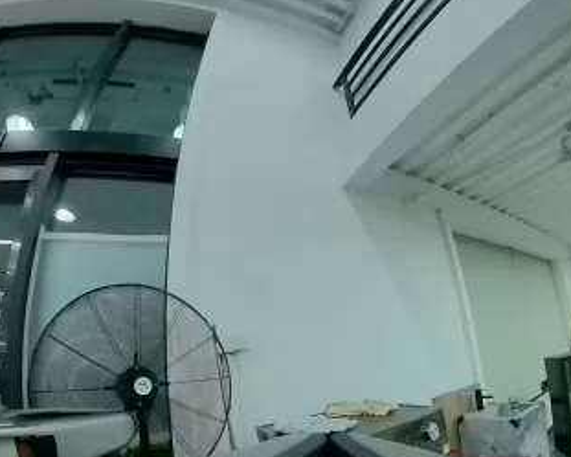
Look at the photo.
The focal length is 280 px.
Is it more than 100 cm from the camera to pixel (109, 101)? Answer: Yes.
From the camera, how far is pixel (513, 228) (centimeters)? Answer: 289.8
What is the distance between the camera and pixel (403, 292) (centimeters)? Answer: 176.9
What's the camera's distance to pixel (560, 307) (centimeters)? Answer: 323.3
